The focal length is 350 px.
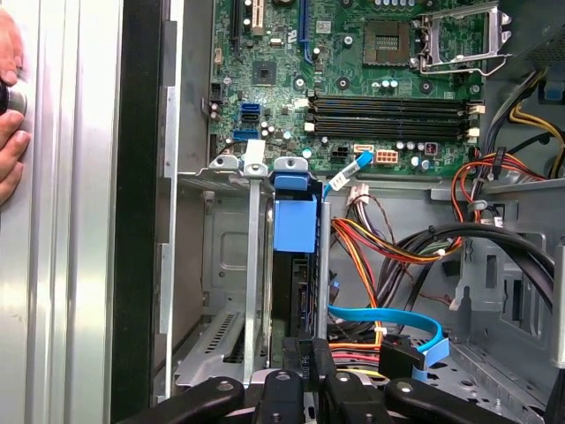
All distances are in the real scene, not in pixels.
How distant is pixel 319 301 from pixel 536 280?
0.136 metres

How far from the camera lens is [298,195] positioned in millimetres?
182

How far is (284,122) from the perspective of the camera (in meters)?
0.316

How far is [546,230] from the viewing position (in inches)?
8.88

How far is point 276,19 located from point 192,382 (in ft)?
0.986

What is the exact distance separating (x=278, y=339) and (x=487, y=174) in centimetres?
23.4

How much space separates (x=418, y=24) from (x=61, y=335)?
0.450 m

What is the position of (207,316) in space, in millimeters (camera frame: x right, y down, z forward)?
(-70, 94, 327)

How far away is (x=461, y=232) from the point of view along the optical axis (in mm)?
260

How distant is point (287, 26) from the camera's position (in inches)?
12.41

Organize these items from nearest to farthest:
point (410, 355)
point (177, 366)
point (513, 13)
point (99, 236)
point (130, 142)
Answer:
1. point (410, 355)
2. point (130, 142)
3. point (177, 366)
4. point (513, 13)
5. point (99, 236)

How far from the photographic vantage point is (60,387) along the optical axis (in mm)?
345

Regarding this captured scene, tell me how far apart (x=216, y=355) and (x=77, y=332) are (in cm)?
20.5

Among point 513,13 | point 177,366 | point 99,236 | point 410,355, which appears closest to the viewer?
point 410,355

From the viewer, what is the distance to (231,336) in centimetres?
25.5

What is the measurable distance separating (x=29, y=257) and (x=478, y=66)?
1.498 ft

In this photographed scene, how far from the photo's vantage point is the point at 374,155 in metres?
0.309

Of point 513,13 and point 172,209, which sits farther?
point 513,13

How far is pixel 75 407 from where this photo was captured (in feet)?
1.131

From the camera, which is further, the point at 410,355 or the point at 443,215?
the point at 443,215

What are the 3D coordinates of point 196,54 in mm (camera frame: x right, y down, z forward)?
(-70, -131, 281)

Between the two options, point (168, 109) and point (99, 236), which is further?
point (99, 236)

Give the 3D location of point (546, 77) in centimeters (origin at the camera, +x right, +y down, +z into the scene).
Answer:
(23.5, -12.4, 30.6)
